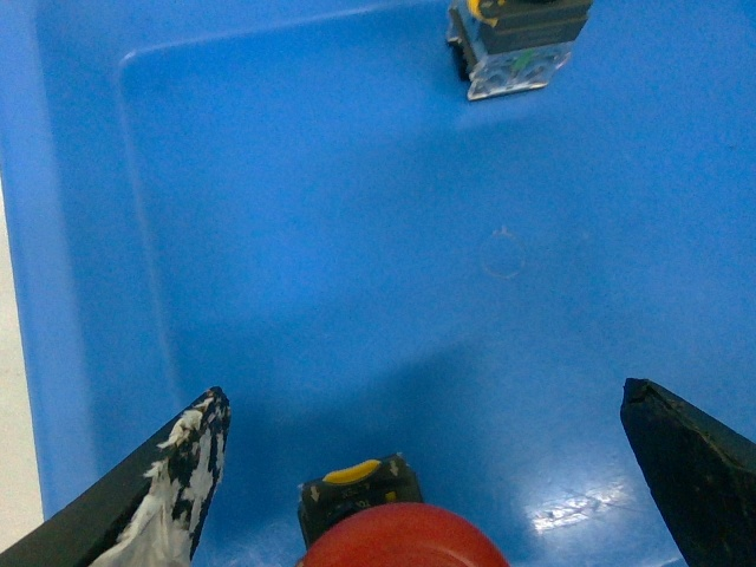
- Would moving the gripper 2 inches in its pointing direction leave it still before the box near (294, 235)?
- Yep
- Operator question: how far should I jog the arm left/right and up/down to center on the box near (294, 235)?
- 1.5 inches to the left, then 0.4 inches up
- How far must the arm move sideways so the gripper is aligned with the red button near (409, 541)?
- 0.2 inches to the left
